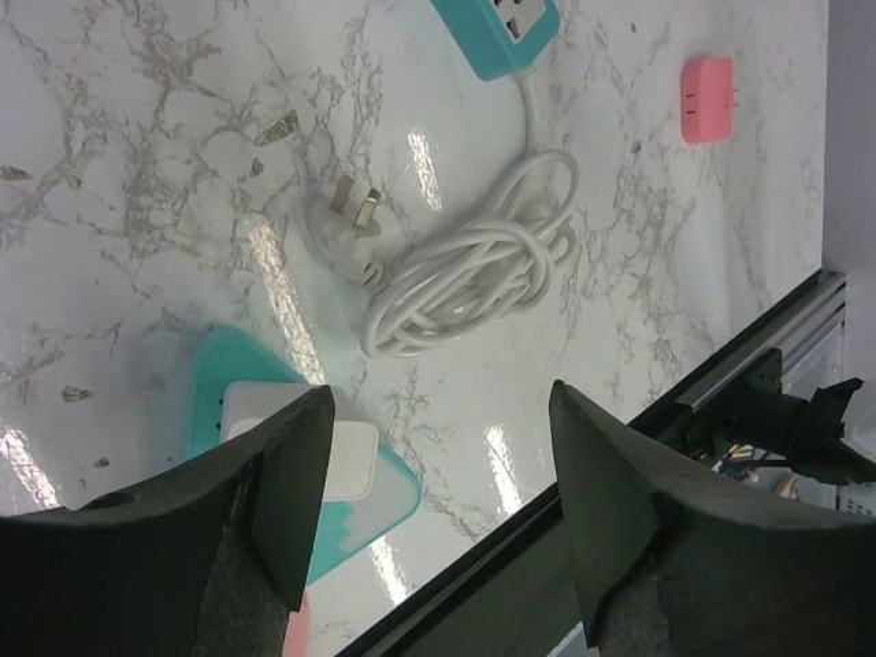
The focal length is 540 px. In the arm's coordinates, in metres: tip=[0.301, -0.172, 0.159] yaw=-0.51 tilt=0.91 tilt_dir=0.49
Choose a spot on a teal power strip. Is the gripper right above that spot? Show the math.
Teal power strip: at (500, 34)
Spot straight below the gripper: (274, 331)
Gap right in the image ≈ 0.117 m
Gap up in the image ≈ 0.155 m
Image right, in the arm's axes = (cos(yaw), sin(yaw)) = (cos(-0.51), sin(-0.51)) = (0.873, -0.488)
Image up, in the arm's axes = (-sin(yaw), cos(yaw)) = (0.488, 0.873)
Move = gap right × image right + gap up × image up = 0.117 × (0.873, -0.488) + 0.155 × (0.488, 0.873) = (0.178, 0.078) m
New position = tip + move = (0.301, -0.172) + (0.178, 0.078) = (0.479, -0.094) m
Distance to move = √(0.178² + 0.078²) = 0.194 m
Lined up (within 0.02 m)? 0.194 ≥ 0.02, so no
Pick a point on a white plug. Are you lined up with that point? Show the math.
White plug: at (345, 236)
Spot straight below the gripper: (274, 331)
Gap right in the image ≈ 0.027 m
Gap up in the image ≈ 0.047 m
Image right, in the arm's axes = (cos(yaw), sin(yaw)) = (cos(-0.51), sin(-0.51)) = (0.873, -0.488)
Image up, in the arm's axes = (-sin(yaw), cos(yaw)) = (0.488, 0.873)
Move = gap right × image right + gap up × image up = 0.027 × (0.873, -0.488) + 0.047 × (0.488, 0.873) = (0.047, 0.028) m
New position = tip + move = (0.301, -0.172) + (0.047, 0.028) = (0.348, -0.144) m
Distance to move = √(0.047² + 0.028²) = 0.055 m
Lined up (within 0.02 m)? 0.055 ≥ 0.02, so no
